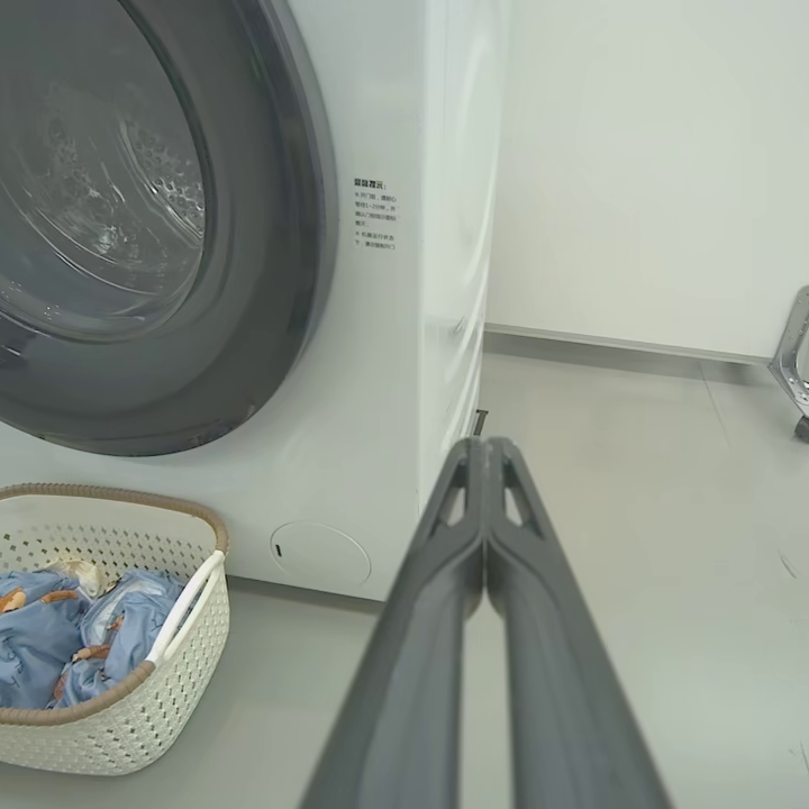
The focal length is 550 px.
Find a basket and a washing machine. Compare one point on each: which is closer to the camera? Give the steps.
Basket: pixel (30, 526), depth ≈ 55.6 cm
Washing machine: pixel (135, 198), depth ≈ 43.0 cm
Comparison: 43.0 < 55.6
Closer to the camera: washing machine
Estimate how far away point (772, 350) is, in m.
1.02
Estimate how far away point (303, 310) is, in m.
0.37
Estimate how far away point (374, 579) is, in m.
0.57
